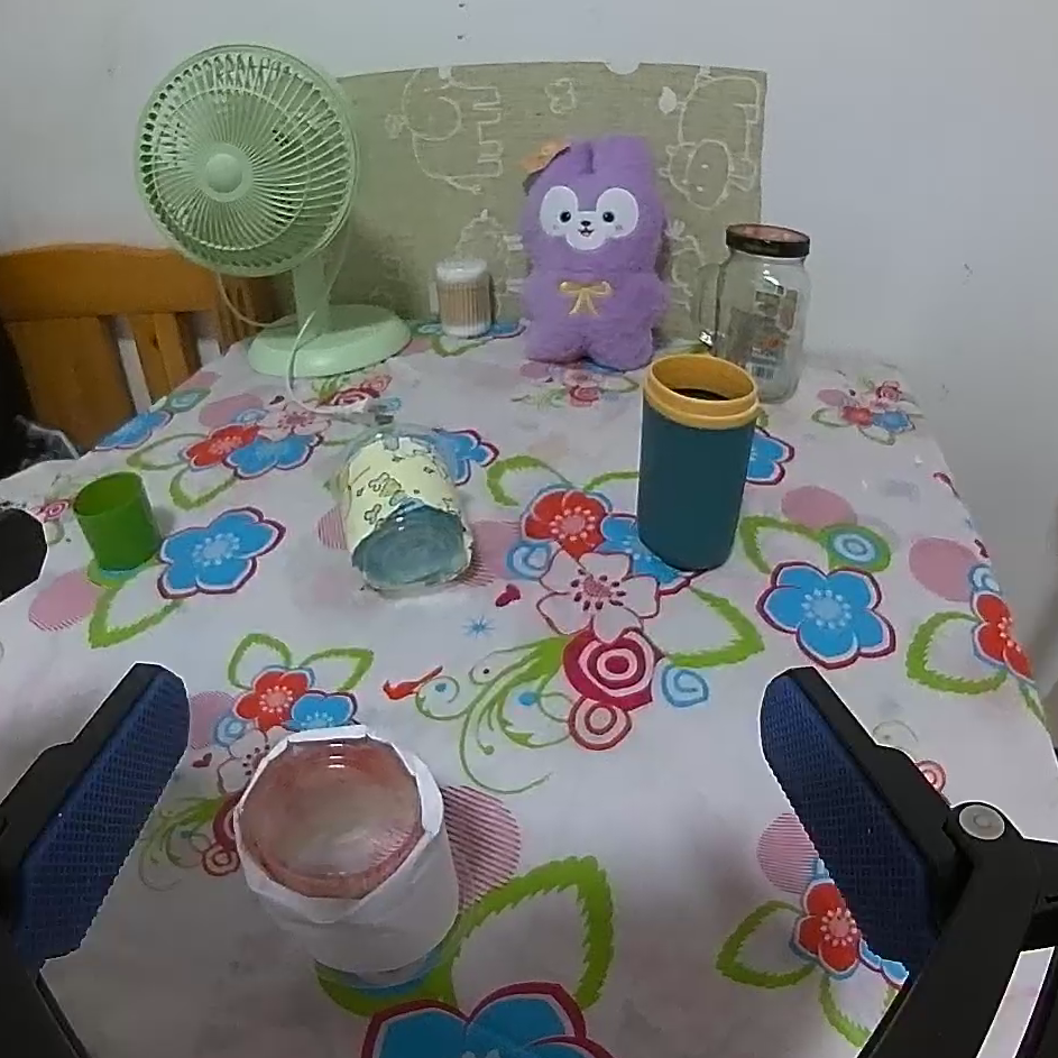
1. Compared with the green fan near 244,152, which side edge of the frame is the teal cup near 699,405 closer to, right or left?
Right
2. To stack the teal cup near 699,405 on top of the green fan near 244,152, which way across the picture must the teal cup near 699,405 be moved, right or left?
Left
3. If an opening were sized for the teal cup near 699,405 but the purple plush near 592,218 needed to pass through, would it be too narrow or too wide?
Too narrow
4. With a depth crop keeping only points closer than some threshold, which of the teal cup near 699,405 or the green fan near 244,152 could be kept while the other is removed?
The teal cup
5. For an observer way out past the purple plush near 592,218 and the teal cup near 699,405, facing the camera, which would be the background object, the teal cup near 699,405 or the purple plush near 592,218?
The teal cup
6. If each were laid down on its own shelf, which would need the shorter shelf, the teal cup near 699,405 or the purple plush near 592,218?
The teal cup
